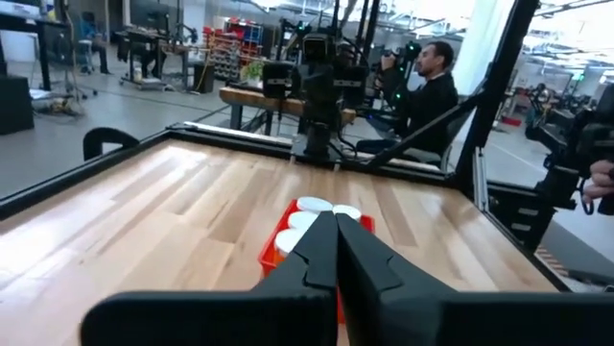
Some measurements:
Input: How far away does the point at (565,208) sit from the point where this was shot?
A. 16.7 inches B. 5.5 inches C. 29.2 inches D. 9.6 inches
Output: C
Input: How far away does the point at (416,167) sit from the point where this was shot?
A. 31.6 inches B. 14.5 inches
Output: A
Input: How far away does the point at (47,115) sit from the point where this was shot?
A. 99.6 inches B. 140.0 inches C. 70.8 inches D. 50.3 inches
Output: B
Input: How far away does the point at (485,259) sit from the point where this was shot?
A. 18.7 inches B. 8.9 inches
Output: A
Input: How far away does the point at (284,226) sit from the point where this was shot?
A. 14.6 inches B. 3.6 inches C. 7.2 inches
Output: A
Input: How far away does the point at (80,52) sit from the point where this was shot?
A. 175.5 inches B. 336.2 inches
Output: A
